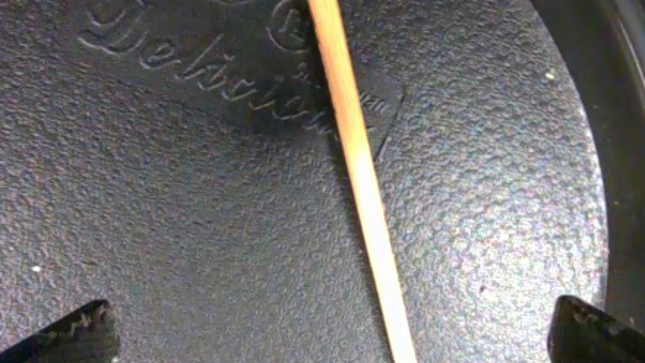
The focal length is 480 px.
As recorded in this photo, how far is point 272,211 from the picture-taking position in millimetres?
137

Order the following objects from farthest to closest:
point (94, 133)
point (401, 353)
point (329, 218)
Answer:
point (401, 353) > point (329, 218) > point (94, 133)

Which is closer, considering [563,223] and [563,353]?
[563,353]

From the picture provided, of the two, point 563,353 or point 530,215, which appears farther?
point 530,215

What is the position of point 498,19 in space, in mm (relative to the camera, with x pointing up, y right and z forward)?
(45, 49, 129)

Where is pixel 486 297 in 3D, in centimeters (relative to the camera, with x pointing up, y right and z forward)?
(-3.9, 5.5, 16.1)

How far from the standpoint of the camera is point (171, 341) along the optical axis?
14.4cm

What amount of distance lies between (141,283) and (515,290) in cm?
12.0

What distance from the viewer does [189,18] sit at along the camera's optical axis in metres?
0.116

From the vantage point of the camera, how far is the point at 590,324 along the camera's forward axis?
3.20 inches

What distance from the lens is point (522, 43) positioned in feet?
0.436

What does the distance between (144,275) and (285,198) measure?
4.5cm

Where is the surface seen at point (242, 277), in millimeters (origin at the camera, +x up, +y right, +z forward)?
(-28, -23, 142)

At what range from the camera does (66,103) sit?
11.7 centimetres

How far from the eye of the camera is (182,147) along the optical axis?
126mm

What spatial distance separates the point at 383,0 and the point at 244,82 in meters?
0.042

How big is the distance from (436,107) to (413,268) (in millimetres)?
52

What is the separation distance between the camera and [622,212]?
15.4cm

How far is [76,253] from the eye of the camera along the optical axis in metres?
0.130

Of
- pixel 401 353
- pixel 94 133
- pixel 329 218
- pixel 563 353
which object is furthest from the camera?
pixel 401 353

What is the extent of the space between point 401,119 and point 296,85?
3.2 centimetres

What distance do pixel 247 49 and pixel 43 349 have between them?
0.078 meters
